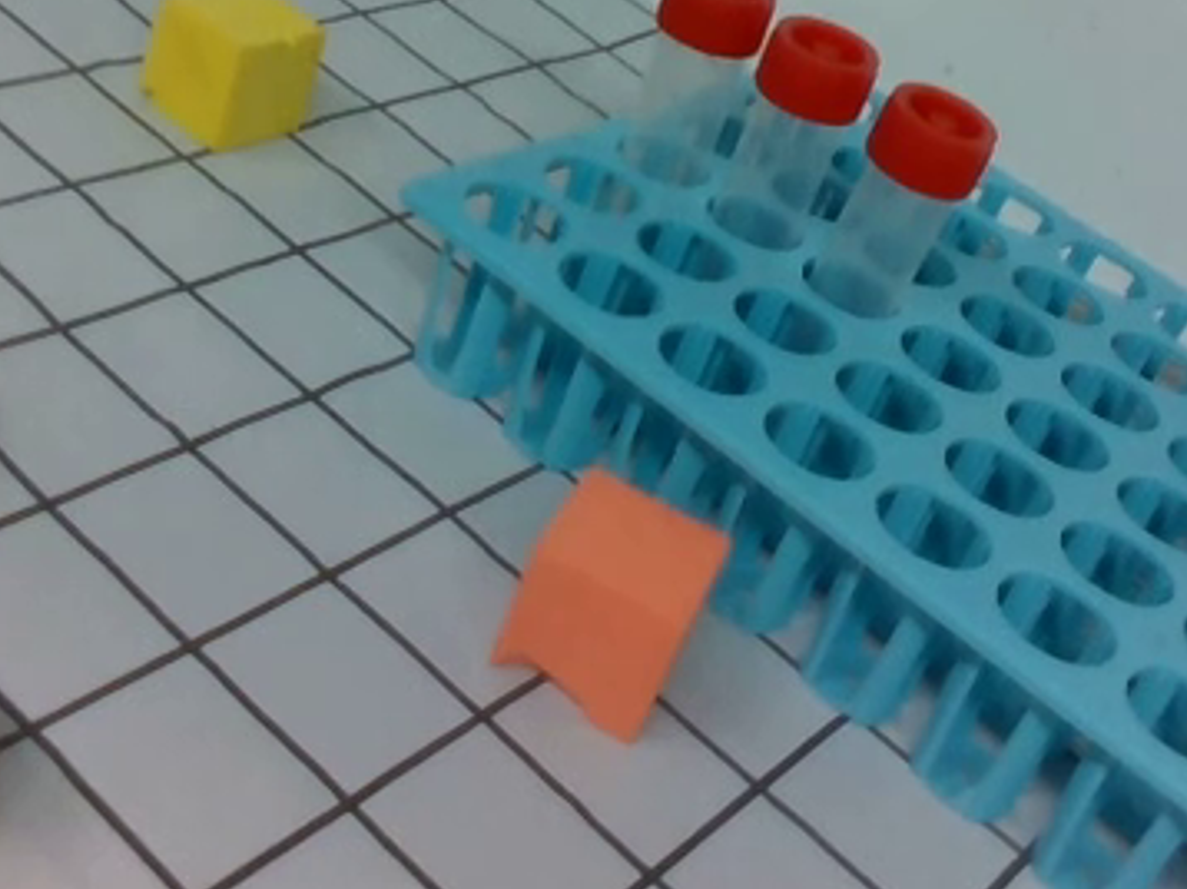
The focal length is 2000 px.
If a robot misplaced the red-capped test tube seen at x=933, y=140 onto the yellow cube seen at x=233, y=51's location, which direction in the image fixes it, right or left?
right

In the camera image, which one lacks the other on its left side: the yellow cube seen at x=233, y=51 or the red-capped test tube?
the yellow cube

